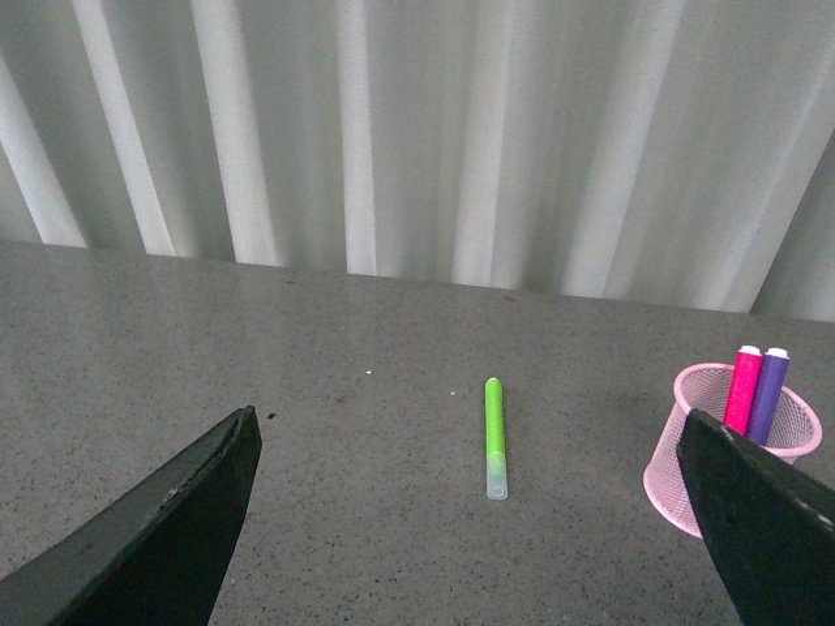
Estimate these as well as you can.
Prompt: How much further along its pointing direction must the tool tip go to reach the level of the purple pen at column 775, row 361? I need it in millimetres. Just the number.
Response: 211

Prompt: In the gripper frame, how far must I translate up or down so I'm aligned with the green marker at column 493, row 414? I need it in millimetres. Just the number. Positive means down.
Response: +234

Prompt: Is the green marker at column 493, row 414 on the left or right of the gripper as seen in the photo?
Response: right

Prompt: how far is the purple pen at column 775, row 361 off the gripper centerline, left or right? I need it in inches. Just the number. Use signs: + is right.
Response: +9.2

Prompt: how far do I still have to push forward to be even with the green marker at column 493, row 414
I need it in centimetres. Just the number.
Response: 28.2

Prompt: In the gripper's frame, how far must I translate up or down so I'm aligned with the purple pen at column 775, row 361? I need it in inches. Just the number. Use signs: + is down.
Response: +5.1

